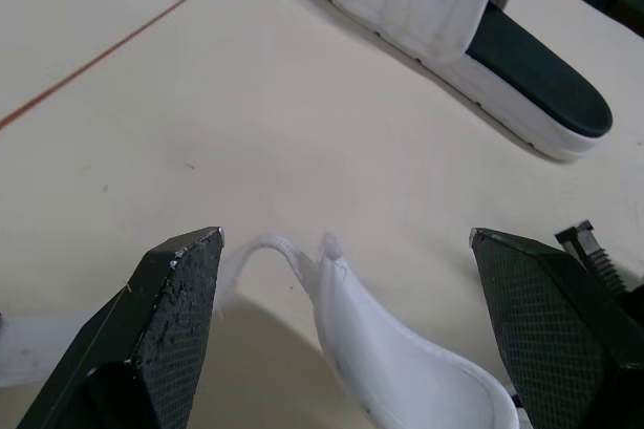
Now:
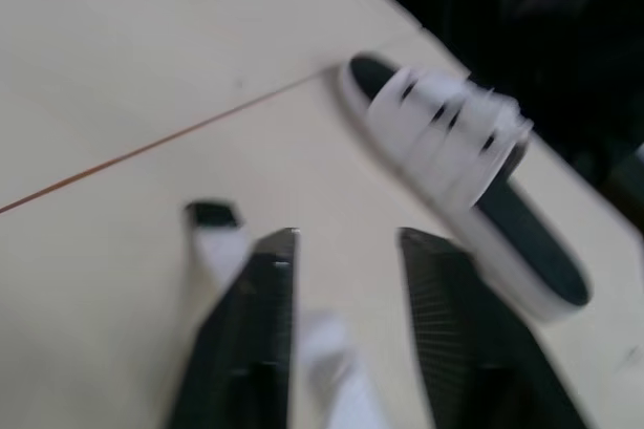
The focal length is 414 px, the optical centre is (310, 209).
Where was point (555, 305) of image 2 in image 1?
[573, 143]
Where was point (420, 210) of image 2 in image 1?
[409, 72]
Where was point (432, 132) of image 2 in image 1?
out of view
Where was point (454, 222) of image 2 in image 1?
[448, 78]
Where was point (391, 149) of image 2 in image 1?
[362, 10]
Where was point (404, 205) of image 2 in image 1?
[390, 71]
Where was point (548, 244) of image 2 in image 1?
[557, 77]
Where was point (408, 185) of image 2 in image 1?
[390, 47]
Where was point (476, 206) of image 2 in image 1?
[469, 50]
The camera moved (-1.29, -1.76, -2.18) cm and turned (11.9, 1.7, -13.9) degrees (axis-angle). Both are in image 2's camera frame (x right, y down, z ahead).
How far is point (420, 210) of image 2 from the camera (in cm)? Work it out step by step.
Match in image 1: (409, 72)
Lens distortion: small
Corrected for the turn = (409, 72) rotated by (-11.9, -1.7, 13.9) degrees = (411, 187)
Disparity in y = 187 - 210 = -23 px
Pixels from centre = 187 - 209 = -22 px
Depth = (focal length * move down - pixels from centre * move ahead) / disparity = (414 * (-1.76) - (-22) * (-2.18)) / (-23) = (-728.64 - 47.96) / (-23) = -776.6 / (-23) = 33.8 cm
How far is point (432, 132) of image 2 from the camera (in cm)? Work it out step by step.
Match in image 1: out of view, so can't triangulate
Depth by eye ~ 31.3 cm
